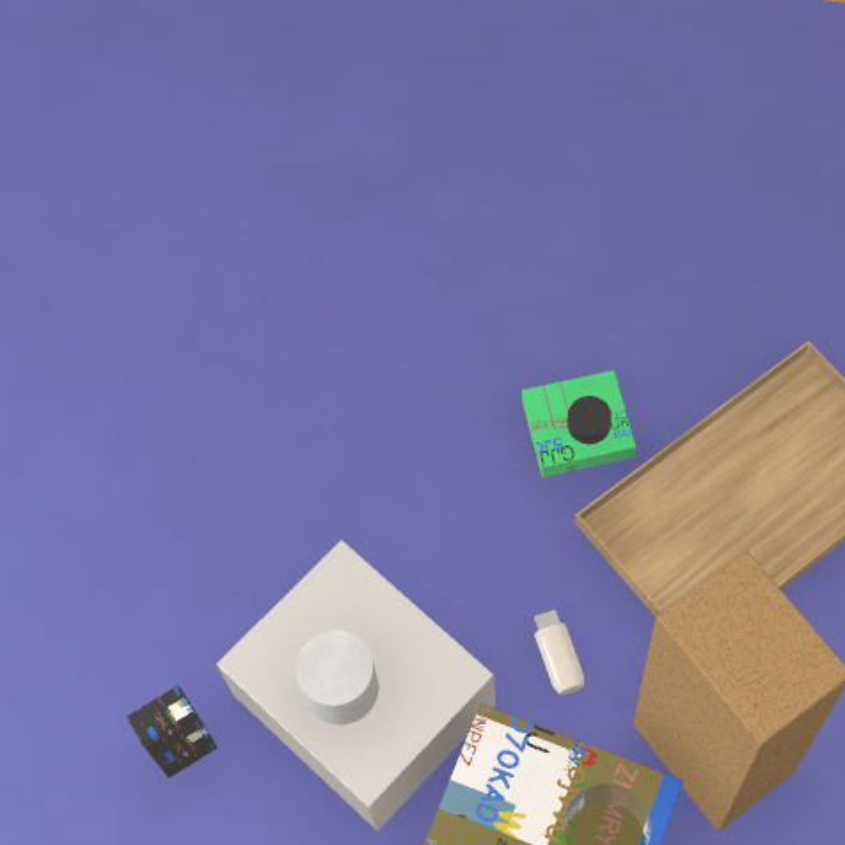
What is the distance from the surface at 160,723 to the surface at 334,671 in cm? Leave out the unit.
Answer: 10.6
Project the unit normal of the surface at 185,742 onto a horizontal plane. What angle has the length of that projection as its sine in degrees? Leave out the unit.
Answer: 90
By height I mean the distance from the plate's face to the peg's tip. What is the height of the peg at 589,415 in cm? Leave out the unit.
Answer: 1.3
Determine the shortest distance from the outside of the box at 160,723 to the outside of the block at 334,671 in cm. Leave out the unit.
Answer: 2.5
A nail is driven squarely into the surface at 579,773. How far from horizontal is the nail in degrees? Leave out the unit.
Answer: 90
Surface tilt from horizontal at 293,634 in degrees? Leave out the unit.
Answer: 0
